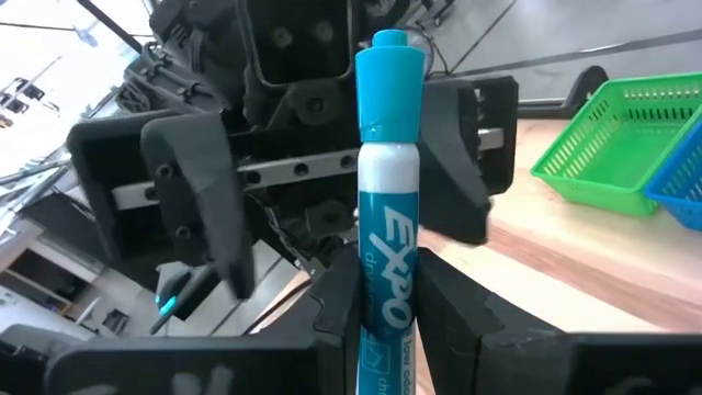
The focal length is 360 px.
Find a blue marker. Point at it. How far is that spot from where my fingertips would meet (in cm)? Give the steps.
Where the fingertips would meet: at (387, 260), depth ≈ 10.9 cm
Blue marker: at (388, 64), depth ≈ 8.4 cm
Ahead = object depth − fingertip depth = 8.4 − 10.9 = -2.5 cm
Right of the fingertips ≈ -0.2 cm
Down from the fingertips ≈ -5.0 cm
Straight-line distance = √(ahead² + right² + down²) = √((-2.5)² + (-0.2)² + (-5.0)²) = 5.6 cm
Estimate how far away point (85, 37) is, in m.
3.484
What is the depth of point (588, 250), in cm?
35.5
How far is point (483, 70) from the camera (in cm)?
275.2
